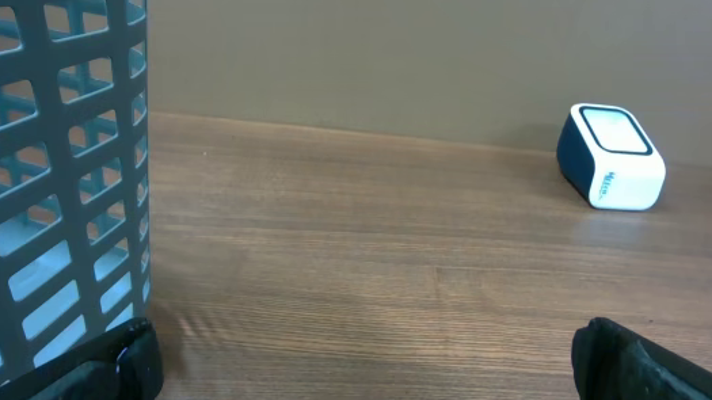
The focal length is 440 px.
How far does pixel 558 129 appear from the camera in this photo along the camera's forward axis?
2.018 ft

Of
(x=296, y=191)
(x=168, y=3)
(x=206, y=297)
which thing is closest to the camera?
(x=206, y=297)

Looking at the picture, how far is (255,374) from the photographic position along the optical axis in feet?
0.94

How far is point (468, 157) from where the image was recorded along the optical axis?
58.5 centimetres

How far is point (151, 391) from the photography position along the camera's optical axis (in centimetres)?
9.6

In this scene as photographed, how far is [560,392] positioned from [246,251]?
26.5cm

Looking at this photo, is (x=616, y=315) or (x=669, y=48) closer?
(x=616, y=315)

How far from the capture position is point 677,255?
1.422 feet

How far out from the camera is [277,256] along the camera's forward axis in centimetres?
38.6

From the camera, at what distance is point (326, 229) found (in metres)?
0.42

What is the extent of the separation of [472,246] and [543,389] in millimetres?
154

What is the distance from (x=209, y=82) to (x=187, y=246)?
0.961ft

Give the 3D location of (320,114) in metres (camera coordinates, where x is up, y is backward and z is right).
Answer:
(0.120, -0.616, -0.049)

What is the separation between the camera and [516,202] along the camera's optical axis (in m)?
0.49

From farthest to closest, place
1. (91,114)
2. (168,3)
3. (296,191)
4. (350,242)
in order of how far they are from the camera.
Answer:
(168,3) → (296,191) → (350,242) → (91,114)

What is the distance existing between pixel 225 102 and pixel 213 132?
55 mm

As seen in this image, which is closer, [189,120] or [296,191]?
[296,191]

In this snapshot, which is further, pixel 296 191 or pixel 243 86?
pixel 243 86

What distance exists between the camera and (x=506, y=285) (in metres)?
0.38

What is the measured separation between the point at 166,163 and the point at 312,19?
250 mm

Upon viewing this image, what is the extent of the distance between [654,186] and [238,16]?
0.54 metres

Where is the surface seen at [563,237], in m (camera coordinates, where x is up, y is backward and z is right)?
(-0.039, -0.445, 0.214)

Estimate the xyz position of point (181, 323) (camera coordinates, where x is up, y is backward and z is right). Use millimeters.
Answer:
(-87, -317, -123)
